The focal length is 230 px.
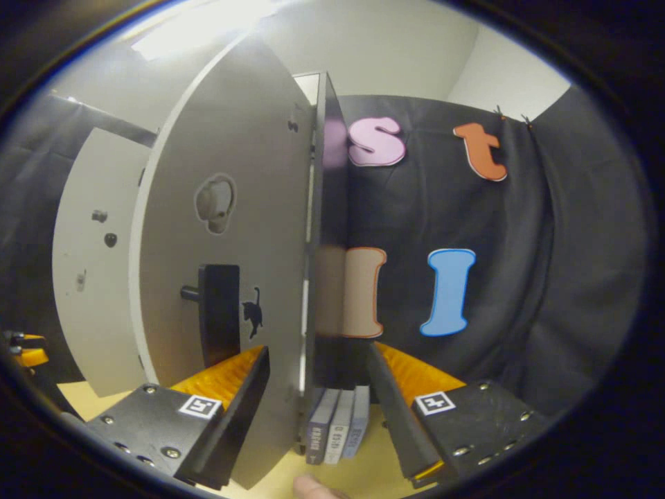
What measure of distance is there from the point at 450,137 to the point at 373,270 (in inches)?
23.08

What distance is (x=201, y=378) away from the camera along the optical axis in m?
0.077

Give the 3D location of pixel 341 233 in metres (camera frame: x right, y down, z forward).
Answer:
(0.023, -0.045, 0.535)

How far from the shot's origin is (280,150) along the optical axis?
236 mm

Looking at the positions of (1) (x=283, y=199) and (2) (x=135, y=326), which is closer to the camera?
(2) (x=135, y=326)

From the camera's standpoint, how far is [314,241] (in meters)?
0.322

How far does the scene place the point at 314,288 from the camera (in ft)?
1.044

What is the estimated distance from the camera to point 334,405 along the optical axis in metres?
0.378

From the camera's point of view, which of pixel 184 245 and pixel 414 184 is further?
pixel 414 184

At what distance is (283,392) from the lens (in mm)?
255

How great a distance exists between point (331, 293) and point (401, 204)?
379 mm

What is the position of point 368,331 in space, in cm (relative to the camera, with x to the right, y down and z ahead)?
(11.5, 29.0, 64.6)

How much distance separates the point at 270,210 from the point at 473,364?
850 millimetres

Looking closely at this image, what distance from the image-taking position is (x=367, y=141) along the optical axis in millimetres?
650

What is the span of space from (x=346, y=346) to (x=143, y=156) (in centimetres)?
90.3

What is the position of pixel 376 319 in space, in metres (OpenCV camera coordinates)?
(0.139, 0.245, 0.645)

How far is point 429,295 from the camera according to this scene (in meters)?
0.616

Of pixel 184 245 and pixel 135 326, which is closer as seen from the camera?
pixel 135 326

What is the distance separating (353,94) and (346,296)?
0.918 m

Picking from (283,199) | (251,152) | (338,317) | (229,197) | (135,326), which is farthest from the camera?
(338,317)

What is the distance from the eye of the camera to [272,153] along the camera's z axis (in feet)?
0.718

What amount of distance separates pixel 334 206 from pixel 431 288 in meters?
0.417

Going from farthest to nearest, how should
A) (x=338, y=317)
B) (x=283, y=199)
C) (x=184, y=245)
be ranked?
(x=338, y=317) → (x=283, y=199) → (x=184, y=245)
